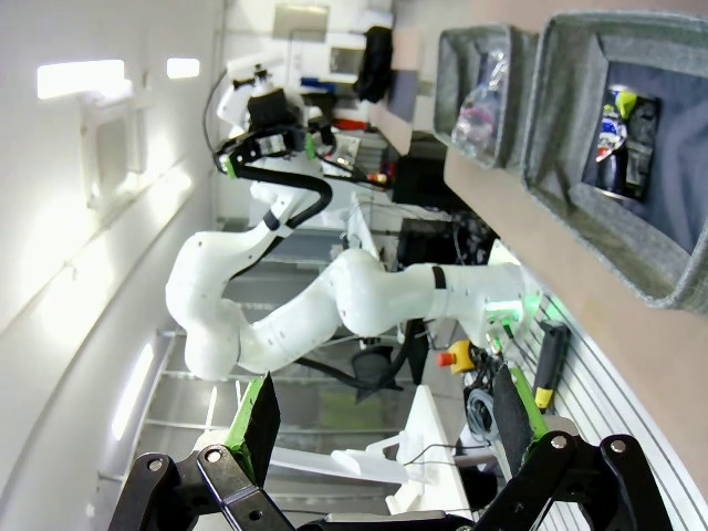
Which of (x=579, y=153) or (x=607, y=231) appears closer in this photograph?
(x=607, y=231)

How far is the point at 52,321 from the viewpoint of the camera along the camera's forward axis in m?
1.867

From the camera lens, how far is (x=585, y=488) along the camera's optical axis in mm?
86

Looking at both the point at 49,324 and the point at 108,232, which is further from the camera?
the point at 108,232

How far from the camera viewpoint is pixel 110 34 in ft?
7.308

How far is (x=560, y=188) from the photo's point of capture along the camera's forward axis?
0.446 m

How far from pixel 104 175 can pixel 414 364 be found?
2569 mm

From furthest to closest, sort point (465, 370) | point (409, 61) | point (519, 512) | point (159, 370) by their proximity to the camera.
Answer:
point (159, 370)
point (409, 61)
point (465, 370)
point (519, 512)

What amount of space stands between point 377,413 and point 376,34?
2.930 m

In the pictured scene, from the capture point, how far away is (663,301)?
0.229 m

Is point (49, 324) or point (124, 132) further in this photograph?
point (124, 132)

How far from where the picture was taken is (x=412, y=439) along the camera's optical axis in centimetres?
116.5

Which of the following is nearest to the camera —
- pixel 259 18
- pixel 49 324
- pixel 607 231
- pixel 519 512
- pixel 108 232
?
pixel 519 512

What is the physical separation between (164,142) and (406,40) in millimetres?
2753

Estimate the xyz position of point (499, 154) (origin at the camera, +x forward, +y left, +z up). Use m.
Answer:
(0.532, -0.205, 0.168)

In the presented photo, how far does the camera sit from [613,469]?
0.081m

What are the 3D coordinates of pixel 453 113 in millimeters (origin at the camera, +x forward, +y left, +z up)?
(749, -198, 317)

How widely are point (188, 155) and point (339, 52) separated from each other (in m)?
2.677

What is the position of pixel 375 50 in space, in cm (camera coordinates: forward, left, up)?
(200.8, -12.3, 122.6)

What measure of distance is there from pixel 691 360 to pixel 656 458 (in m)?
0.260

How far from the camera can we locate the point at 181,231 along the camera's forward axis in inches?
169.12

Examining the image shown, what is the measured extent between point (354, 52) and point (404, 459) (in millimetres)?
5571

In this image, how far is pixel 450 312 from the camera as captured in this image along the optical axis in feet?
2.651
